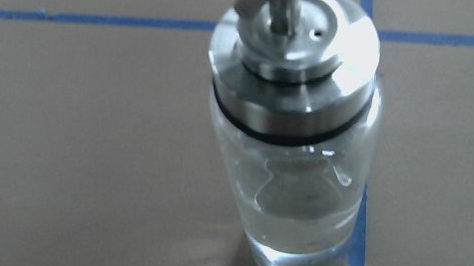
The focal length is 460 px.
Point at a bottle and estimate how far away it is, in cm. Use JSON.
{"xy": [296, 99], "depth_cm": 12.8}
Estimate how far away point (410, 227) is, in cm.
27.4
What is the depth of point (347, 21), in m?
0.14
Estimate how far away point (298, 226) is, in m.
0.19
